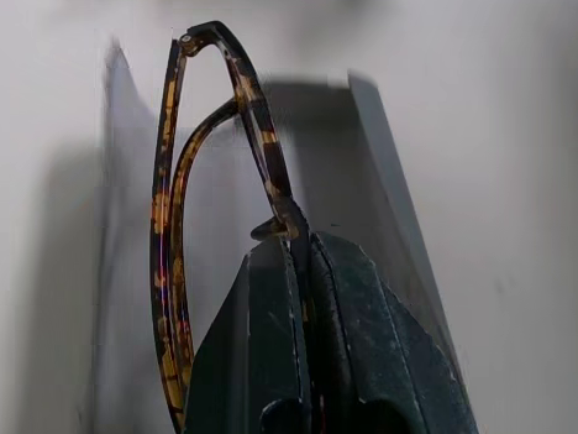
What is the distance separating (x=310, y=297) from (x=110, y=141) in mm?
134

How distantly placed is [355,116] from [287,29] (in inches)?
2.42

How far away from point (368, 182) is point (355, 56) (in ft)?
0.232

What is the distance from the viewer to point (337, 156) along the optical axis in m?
0.198

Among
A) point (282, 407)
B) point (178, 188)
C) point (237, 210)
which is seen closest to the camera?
point (282, 407)

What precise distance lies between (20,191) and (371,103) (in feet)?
0.480

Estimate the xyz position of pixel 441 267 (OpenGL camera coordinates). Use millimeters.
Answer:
(55, -18, -180)

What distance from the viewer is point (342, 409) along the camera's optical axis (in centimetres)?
6.1

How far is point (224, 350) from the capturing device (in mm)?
66

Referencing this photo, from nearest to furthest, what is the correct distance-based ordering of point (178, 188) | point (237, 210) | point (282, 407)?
point (282, 407) < point (178, 188) < point (237, 210)

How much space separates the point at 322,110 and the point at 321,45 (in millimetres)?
42

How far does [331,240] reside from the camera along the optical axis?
0.086 metres

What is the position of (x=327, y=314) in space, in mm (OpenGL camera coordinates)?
(5, -14, -71)

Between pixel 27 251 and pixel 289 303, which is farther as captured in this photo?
pixel 27 251

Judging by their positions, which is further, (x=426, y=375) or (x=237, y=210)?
(x=237, y=210)

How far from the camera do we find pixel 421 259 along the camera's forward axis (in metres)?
0.179

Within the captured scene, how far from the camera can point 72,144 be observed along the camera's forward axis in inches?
7.20

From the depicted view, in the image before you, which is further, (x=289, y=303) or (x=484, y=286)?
(x=484, y=286)

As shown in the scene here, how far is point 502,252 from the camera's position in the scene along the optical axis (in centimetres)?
18.6

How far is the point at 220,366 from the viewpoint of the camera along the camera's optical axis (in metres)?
0.064

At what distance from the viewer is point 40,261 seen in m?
0.158

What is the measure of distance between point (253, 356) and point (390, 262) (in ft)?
0.395

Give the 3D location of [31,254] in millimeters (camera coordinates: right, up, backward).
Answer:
(-87, -13, -159)
